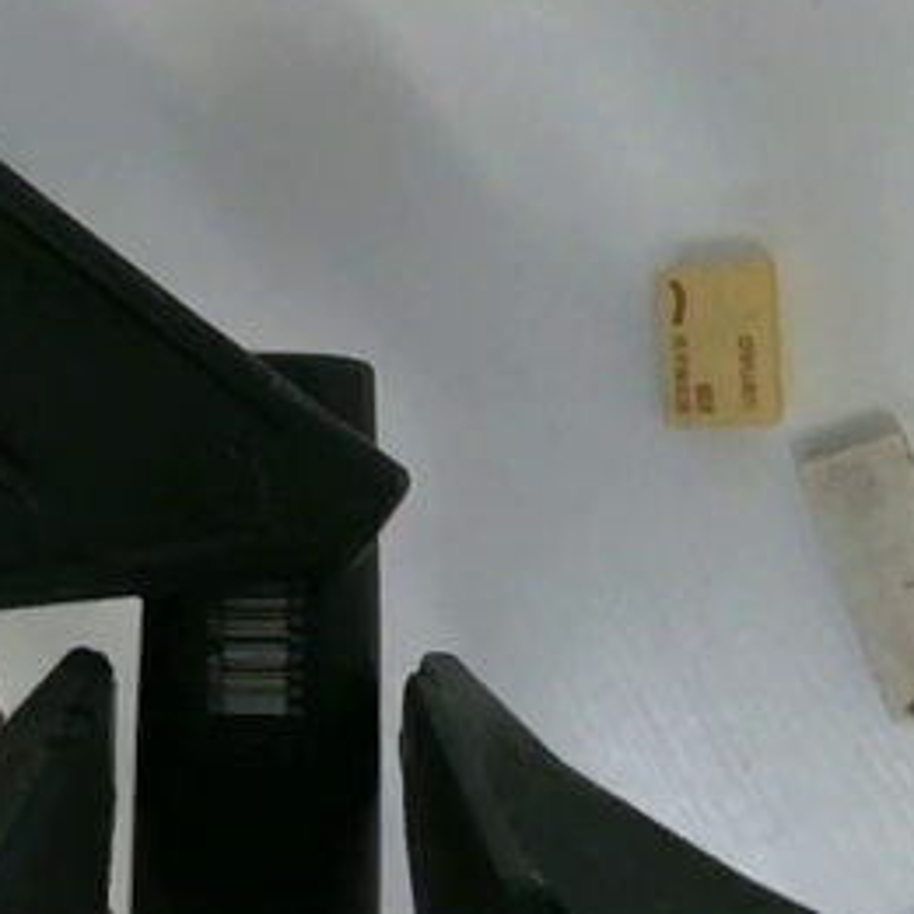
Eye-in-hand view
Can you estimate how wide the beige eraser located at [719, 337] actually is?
0.022 m
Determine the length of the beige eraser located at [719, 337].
0.034 m
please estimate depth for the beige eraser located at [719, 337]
0.270 m
